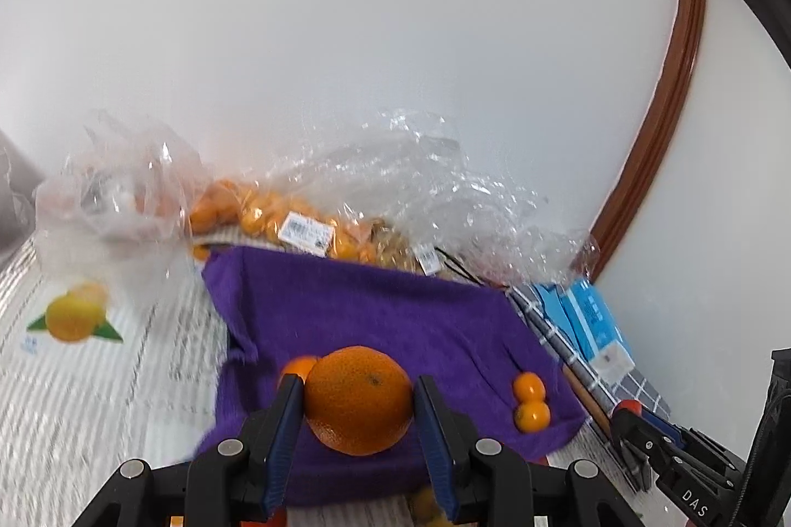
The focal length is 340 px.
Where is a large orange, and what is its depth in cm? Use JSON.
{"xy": [359, 392], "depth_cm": 11.3}
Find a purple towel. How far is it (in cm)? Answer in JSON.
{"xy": [286, 306], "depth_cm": 29.6}
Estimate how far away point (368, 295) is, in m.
0.349
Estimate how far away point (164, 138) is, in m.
0.211
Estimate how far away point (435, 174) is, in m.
0.454
